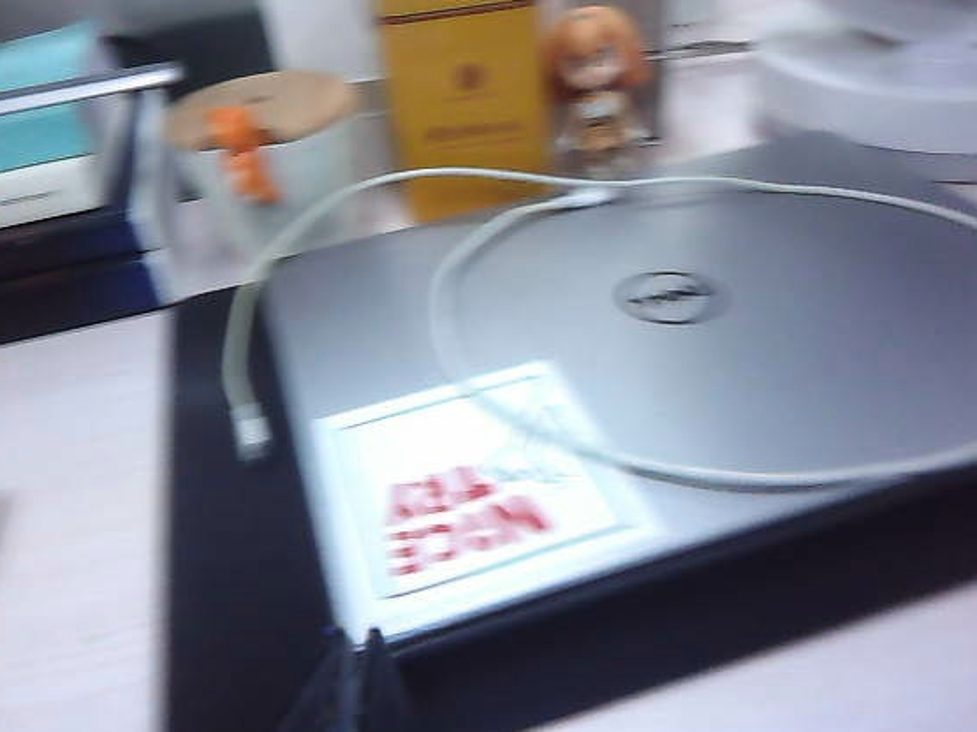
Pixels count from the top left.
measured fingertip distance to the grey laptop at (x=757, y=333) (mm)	256
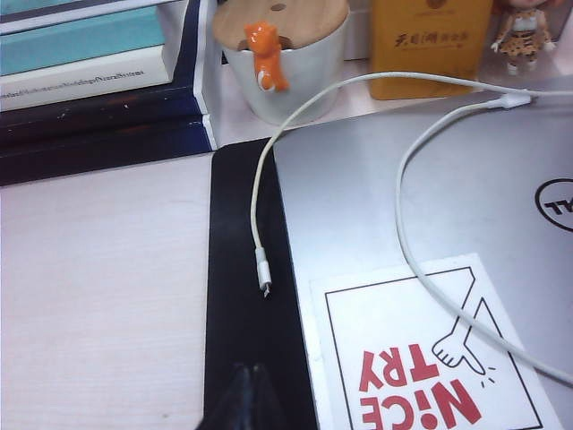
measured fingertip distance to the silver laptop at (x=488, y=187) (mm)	205
